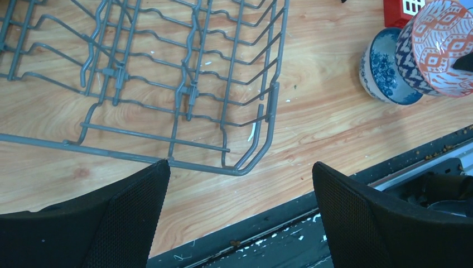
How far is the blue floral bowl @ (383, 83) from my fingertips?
Roughly 12 in

